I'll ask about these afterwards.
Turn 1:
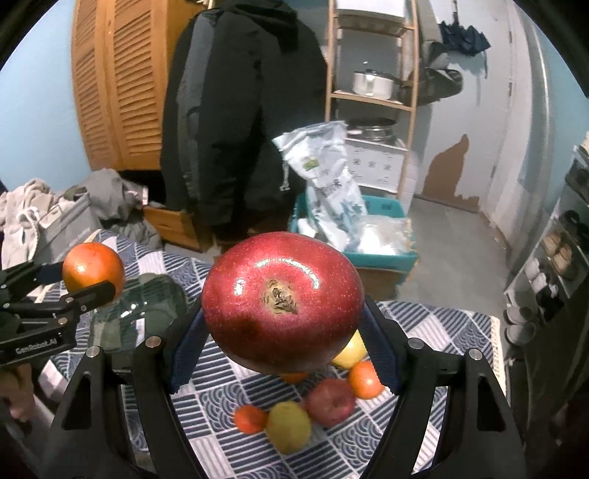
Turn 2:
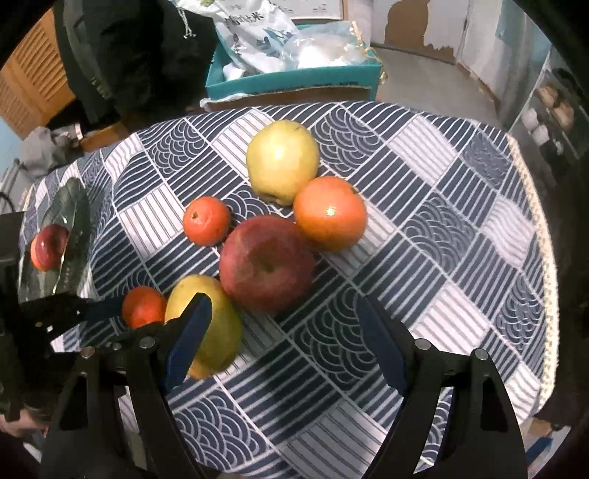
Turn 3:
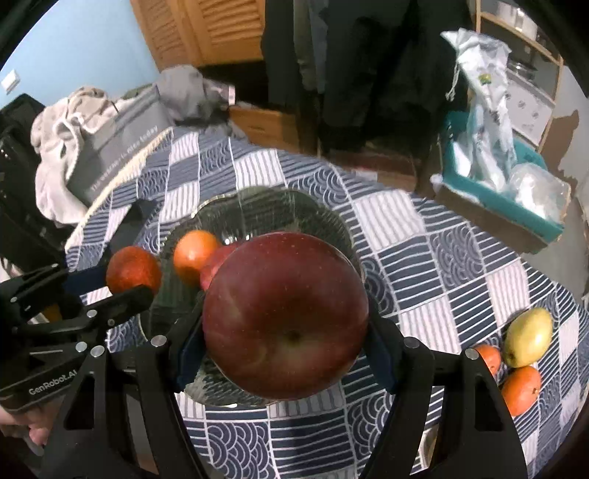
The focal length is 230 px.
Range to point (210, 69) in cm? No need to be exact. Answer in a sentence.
Along the camera's viewing axis, point (210, 69) is 70 centimeters out.
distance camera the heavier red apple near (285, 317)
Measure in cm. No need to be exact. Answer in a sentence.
The camera sees the heavier red apple near (285, 317) at a depth of 7 centimeters.
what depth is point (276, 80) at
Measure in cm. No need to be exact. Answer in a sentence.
Seen from the camera, point (276, 80) lies at a depth of 49 centimeters.
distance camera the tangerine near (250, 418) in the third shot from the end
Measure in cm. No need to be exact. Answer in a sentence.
From where the picture was taken, the tangerine near (250, 418) in the third shot from the end is about 23 centimeters away.
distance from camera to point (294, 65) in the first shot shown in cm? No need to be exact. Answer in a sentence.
Point (294, 65) in the first shot shown is at a depth of 56 centimeters.
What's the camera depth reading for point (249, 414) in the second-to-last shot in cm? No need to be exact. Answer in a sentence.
The distance from the camera to point (249, 414) in the second-to-last shot is 14 centimeters.
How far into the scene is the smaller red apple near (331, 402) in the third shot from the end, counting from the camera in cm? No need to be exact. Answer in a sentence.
The smaller red apple near (331, 402) in the third shot from the end lies at roughly 23 centimeters from the camera.
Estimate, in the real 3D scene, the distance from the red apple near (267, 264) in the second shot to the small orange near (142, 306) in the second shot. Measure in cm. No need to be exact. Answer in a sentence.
Measured point to point, the red apple near (267, 264) in the second shot and the small orange near (142, 306) in the second shot are 11 centimeters apart.
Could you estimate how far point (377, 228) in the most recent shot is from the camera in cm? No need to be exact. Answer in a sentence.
Point (377, 228) in the most recent shot has a depth from the camera of 25 centimeters.
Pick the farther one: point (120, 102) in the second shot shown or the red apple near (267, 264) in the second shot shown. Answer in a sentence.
When point (120, 102) in the second shot shown and the red apple near (267, 264) in the second shot shown are compared by camera distance, the farther is point (120, 102) in the second shot shown.
